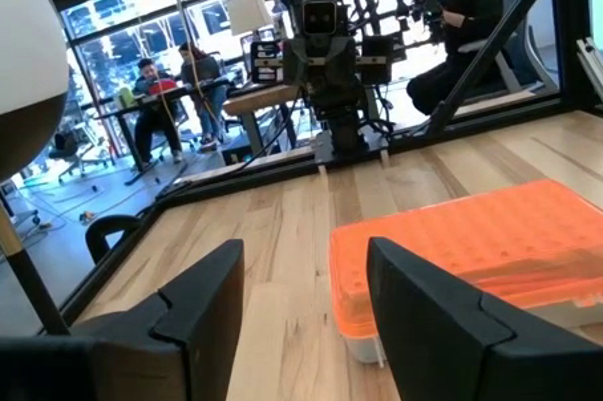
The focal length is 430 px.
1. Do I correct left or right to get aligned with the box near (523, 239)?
Right.
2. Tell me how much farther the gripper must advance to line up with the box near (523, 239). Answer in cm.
About 17.3 cm.
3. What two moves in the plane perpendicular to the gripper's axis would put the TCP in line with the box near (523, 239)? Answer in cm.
Right by 16.9 cm, down by 8.3 cm.
